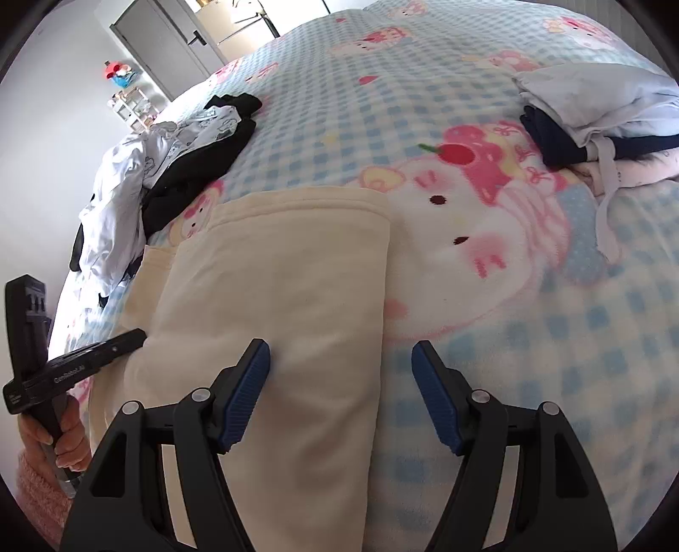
[request] Kindly provide the distance between the spot at pixel (300,413) and the blanket located at (551,339). Measure in mm.
[reply] 133
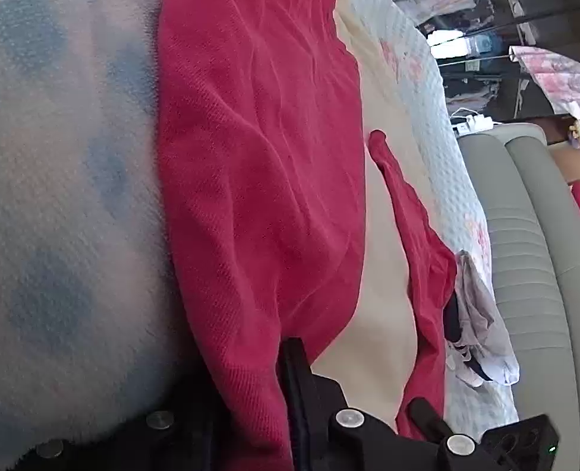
[request] Kindly provide the distance between the spot at pixel (114,379) and the spot at pixel (469,249). Measure in mm.
[reply] 757
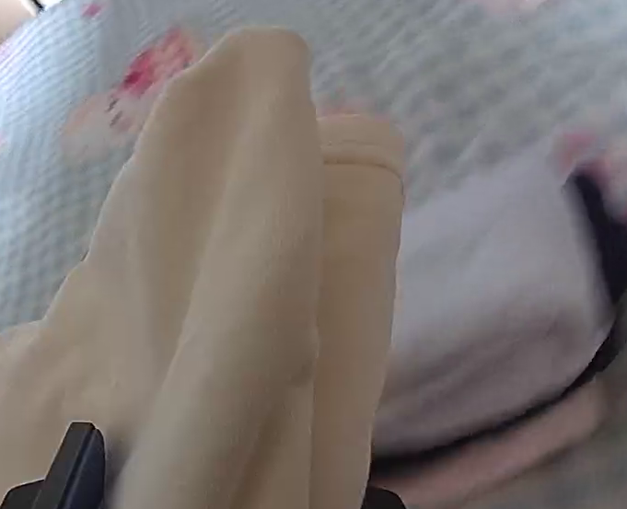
[request] Kindly provide the distance between the spot at pixel (94,104) and the spot at pixel (26,225). Measure in mm.
[reply] 212
